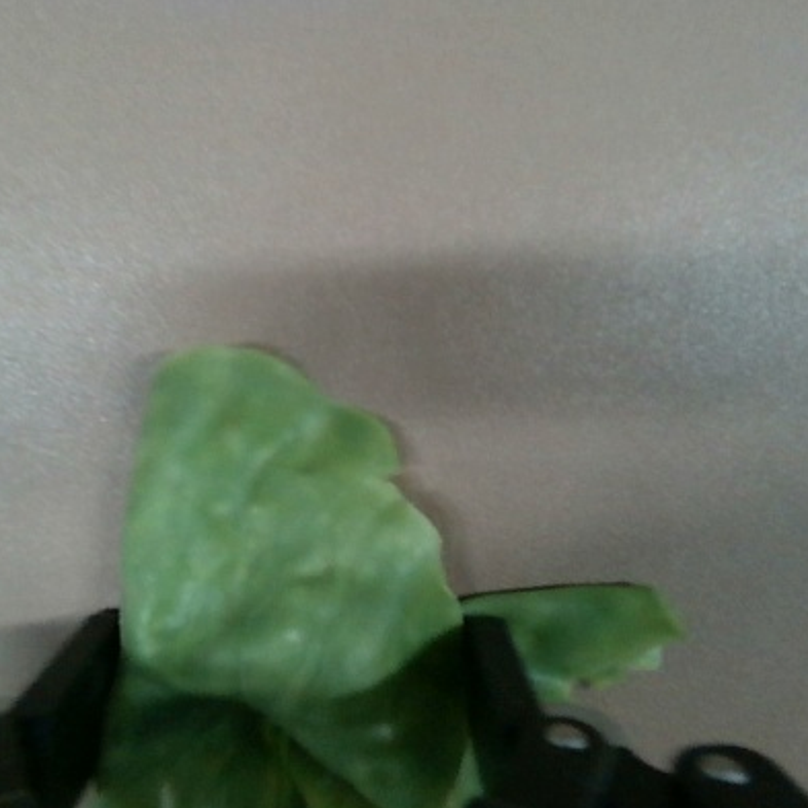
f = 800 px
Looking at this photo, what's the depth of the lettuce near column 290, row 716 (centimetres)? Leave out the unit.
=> 12.7
